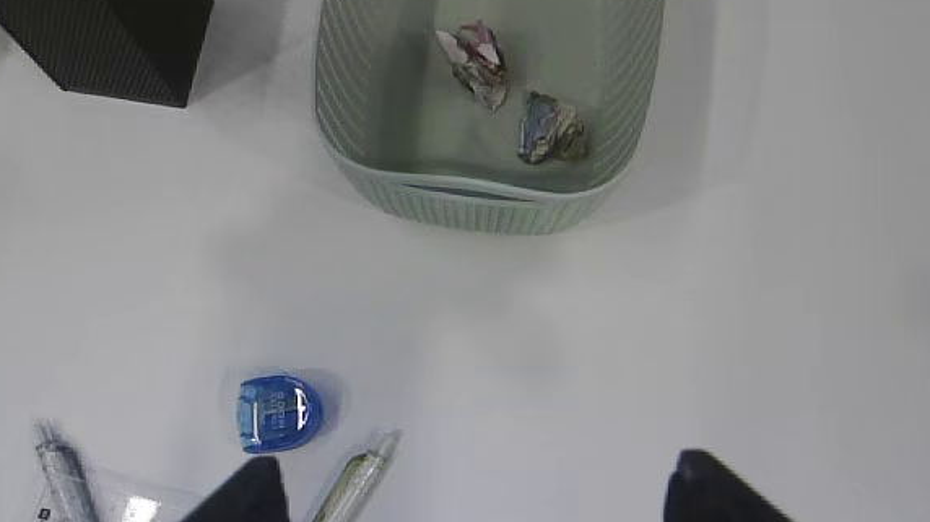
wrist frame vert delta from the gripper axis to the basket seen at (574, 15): 0.036m up
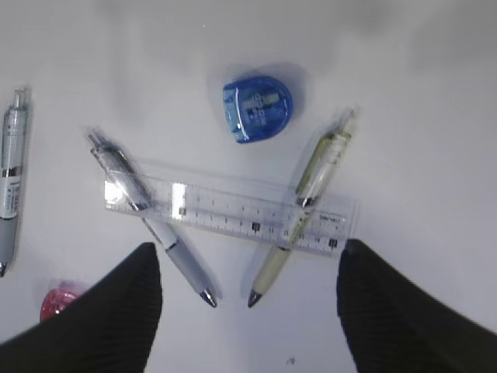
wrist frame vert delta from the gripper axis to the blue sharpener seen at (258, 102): 0.018m up
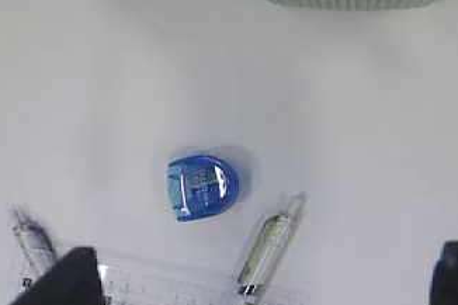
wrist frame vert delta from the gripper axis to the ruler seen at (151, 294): 0.189m down
